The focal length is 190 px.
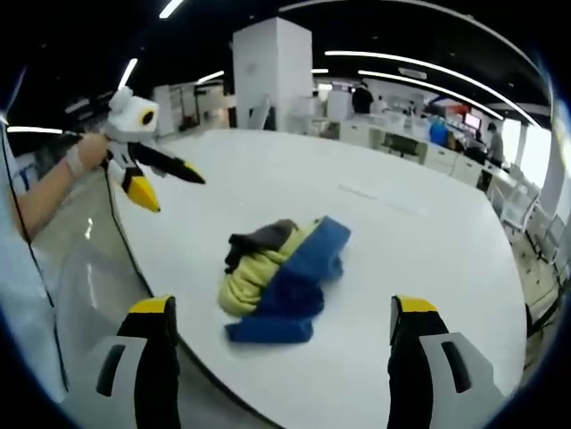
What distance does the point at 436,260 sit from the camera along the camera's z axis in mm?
308

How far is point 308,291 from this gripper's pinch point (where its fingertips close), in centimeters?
13.6

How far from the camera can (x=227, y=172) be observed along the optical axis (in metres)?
0.71

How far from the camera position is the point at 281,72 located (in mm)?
2315

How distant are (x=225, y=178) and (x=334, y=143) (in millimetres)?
728

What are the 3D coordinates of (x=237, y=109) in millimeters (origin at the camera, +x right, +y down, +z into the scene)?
(-829, -1992, 3101)

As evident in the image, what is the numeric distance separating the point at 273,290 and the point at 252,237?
0.09 m

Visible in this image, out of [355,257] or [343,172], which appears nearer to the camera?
[355,257]

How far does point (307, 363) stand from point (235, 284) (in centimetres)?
15.2

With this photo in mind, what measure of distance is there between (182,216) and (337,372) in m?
0.49

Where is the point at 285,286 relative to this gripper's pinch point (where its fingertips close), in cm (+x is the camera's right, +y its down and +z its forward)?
(-0.6, 4.0, 11.6)

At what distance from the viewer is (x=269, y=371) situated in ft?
0.59

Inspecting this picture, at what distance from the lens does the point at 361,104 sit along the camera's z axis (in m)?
3.35

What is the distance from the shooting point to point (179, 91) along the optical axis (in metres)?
5.39

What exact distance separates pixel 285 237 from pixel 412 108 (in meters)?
8.35

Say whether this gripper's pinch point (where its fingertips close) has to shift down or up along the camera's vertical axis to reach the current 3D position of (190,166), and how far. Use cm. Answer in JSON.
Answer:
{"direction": "up", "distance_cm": 13.6}

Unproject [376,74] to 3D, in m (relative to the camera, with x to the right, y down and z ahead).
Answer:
(3.567, -5.345, 5.045)

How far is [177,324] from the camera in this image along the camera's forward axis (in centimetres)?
22.7

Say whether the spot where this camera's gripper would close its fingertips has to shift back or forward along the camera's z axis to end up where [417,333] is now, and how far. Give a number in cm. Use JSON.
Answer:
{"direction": "back", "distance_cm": 6.4}

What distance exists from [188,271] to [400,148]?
3393mm

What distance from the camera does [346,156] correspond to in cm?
85.1

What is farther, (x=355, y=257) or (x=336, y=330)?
(x=355, y=257)

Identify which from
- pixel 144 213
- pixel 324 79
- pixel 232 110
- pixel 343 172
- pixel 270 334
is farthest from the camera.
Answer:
pixel 324 79

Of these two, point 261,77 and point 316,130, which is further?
point 316,130

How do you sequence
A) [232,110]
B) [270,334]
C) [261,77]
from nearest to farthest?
[270,334] → [261,77] → [232,110]

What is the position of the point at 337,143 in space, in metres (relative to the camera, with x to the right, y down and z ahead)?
(0.345, -0.447, 1.081)

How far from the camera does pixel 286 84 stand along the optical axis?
2489 millimetres
